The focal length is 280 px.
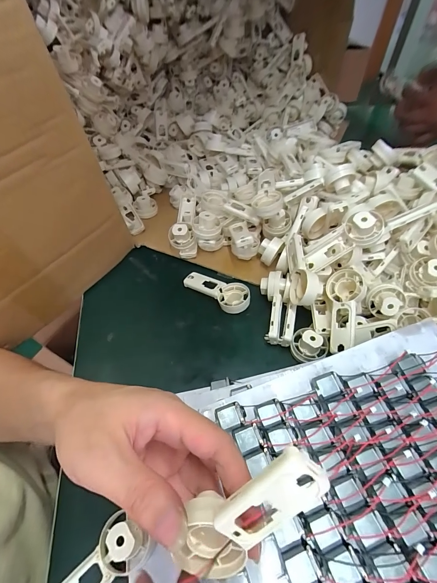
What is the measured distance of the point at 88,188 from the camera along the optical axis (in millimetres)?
312

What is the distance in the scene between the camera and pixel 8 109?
0.740 feet

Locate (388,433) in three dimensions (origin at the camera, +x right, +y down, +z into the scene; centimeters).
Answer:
(12.8, 10.7, 21.2)

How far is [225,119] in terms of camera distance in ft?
1.985

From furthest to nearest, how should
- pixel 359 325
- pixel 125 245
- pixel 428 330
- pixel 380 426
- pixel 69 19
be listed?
pixel 69 19
pixel 125 245
pixel 359 325
pixel 428 330
pixel 380 426

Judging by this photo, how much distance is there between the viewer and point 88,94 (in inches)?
19.51

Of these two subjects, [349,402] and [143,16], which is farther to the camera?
[143,16]

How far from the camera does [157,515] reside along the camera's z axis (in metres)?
0.139

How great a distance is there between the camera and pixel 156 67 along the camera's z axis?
0.613 meters

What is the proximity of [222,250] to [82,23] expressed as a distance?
454 millimetres

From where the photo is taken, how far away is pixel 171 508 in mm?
140

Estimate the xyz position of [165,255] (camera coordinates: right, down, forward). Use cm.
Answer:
(-8.0, -5.5, 42.2)

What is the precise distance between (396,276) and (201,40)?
622 mm

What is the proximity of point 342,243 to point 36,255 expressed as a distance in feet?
1.117

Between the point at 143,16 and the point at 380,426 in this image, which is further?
the point at 143,16

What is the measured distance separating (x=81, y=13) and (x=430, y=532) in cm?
77.0

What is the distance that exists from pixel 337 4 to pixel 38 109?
0.579 metres

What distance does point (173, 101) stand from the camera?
2.057 feet

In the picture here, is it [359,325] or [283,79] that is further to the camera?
[283,79]

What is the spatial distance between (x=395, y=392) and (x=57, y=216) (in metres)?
0.361

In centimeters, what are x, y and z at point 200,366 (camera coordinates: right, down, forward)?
(-2.0, 8.3, 31.0)

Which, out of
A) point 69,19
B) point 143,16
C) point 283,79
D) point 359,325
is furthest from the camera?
point 283,79

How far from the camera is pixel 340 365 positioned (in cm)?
25.5
